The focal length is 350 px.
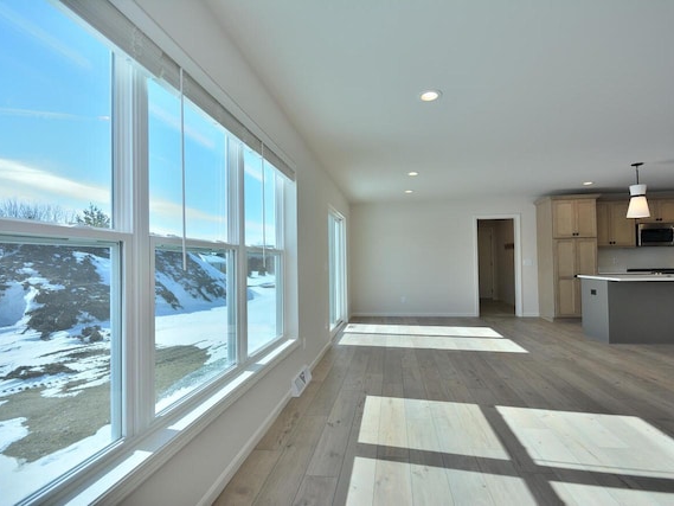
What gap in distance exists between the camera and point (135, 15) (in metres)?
1.24

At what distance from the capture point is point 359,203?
7317 millimetres

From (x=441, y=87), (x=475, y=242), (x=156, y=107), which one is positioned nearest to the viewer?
(x=156, y=107)

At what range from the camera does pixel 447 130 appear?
3343 millimetres

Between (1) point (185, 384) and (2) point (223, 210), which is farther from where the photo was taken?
(2) point (223, 210)

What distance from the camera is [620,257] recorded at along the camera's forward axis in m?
6.47

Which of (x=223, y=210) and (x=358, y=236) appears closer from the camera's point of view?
(x=223, y=210)

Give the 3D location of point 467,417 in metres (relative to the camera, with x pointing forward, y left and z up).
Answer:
(2.48, -0.94, -1.18)

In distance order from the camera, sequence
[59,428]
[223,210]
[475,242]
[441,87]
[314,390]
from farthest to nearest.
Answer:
[475,242] > [314,390] > [441,87] > [223,210] > [59,428]

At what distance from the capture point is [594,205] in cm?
605

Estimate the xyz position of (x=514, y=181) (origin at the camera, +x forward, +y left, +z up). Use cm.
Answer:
(554, -288, 115)

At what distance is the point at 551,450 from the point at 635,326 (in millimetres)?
3666

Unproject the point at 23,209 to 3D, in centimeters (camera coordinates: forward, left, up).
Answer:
(95, 81, 11)

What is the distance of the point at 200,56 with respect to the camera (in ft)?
5.46

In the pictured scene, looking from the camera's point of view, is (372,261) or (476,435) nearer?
(476,435)

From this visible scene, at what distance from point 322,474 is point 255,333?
39.6 inches

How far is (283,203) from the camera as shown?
3.22m

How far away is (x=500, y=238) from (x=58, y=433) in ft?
32.0

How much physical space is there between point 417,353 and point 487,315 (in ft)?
11.2

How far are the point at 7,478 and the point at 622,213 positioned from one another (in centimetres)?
820

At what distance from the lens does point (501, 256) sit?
921 cm

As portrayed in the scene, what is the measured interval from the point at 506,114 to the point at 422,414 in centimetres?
256

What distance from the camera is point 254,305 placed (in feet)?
8.10
